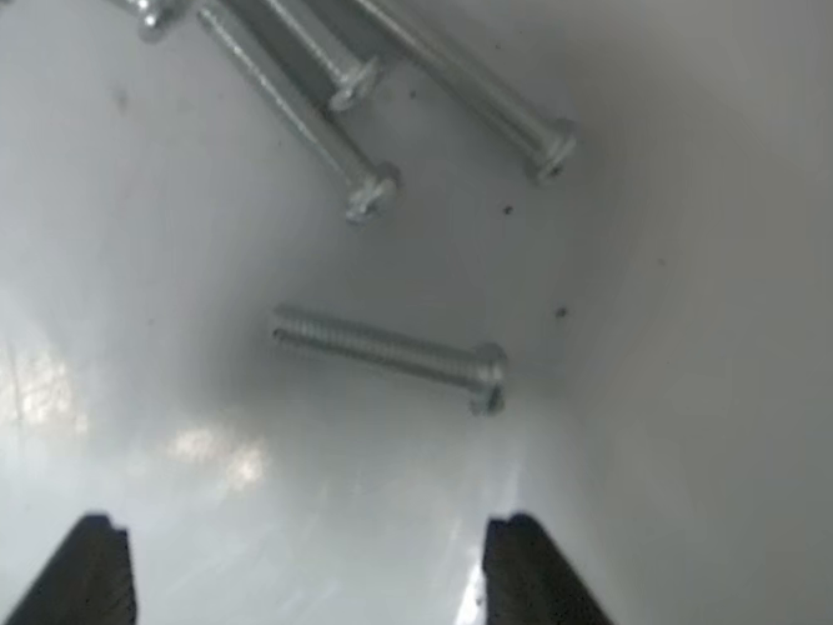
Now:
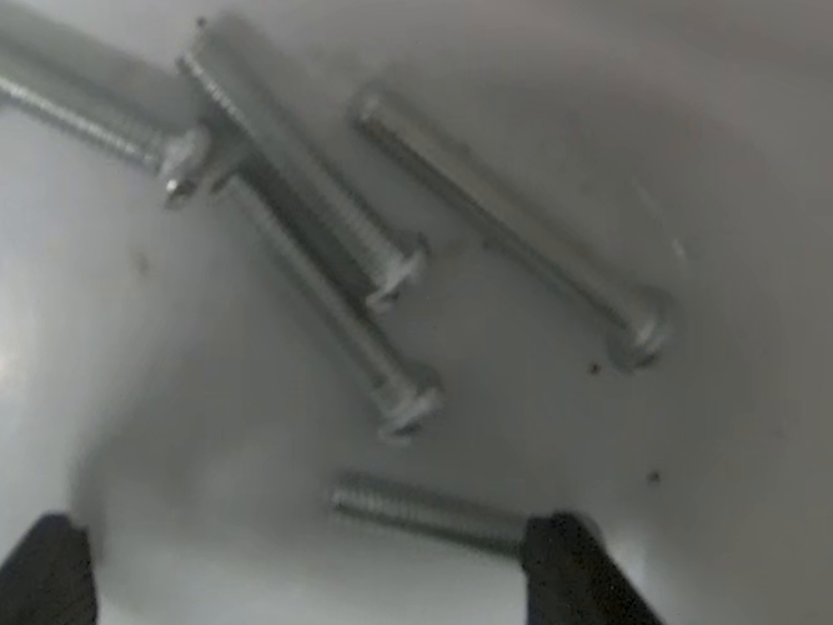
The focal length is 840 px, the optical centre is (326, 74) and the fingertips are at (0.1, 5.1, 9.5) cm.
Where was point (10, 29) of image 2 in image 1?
out of view
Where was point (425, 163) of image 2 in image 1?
[372, 3]
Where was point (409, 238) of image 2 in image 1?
[364, 52]
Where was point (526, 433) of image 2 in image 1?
[454, 263]
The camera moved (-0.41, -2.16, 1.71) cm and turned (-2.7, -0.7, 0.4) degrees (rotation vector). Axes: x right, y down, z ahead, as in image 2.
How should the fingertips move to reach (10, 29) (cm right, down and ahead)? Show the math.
Same point in image 1: out of view, so can't triangulate
Estimated depth ≈ 8.7 cm
Right of the camera = (x - centre x) × depth / focal length = (10 - 326) × 8.7 / 840 = -3.3 cm
Down from the camera = (y - centre y) × depth / focal length = (29 - 74) × 8.7 / 840 = -0.5 cm
From the fingertips = (right, down, depth) - fingertips = (-3.3, -0.5, 8.7) - (0.1, 5.1, 9.5) = (-3.4, -5.6, -0.8) cm
Would closing now pinch that exact spot? no
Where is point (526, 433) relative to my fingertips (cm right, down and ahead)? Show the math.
Same point in image 1: (454, 263)
Lens distortion: small
With the camera's turn undone = (454, 263) rotated by (2.7, 0.7, -0.4) degrees = (464, 221)
Parallax in y = 221 - 433 = -212 px
Pixels from centre = 221 - 74 = 147 px
Depth = (focal length × move down - pixels from centre × move ahead) / parallax = (840 × (-2.16) - 147 × 1.71) / (-212) = (-1814.4 - 251.37) / (-212) = -2065.77 / (-212) = 9.7 cm
Right of the camera ≈ 2.3 cm
Down from the camera ≈ 3.9 cm
From the fingertips = (right, down, depth) - fingertips = (2.3, 3.9, 9.7) - (0.1, 5.1, 9.5) = (2.2, -1.2, 0.2) cm
Would closing now pinch that exact spot? maybe
